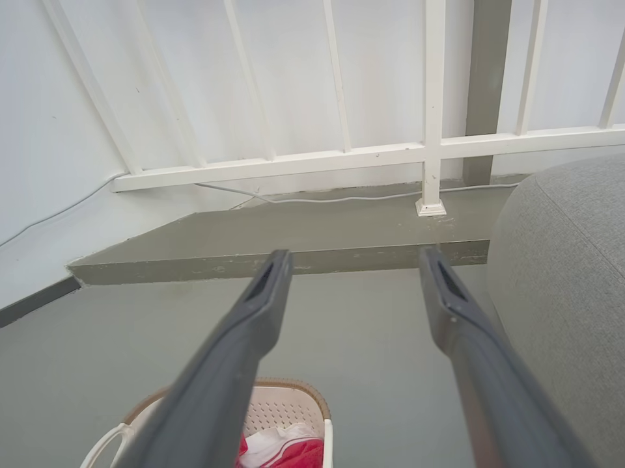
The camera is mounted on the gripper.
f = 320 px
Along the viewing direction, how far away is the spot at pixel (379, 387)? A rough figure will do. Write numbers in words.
fifty-four centimetres

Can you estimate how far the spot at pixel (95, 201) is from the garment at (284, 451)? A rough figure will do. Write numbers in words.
eighty-three centimetres

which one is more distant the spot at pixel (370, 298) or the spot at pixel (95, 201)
the spot at pixel (95, 201)

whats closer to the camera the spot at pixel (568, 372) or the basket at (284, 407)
the spot at pixel (568, 372)

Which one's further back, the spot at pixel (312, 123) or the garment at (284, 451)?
the spot at pixel (312, 123)

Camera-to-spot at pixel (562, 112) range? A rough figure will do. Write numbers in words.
seventy-three centimetres

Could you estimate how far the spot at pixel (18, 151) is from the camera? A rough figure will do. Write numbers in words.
seventy-eight centimetres

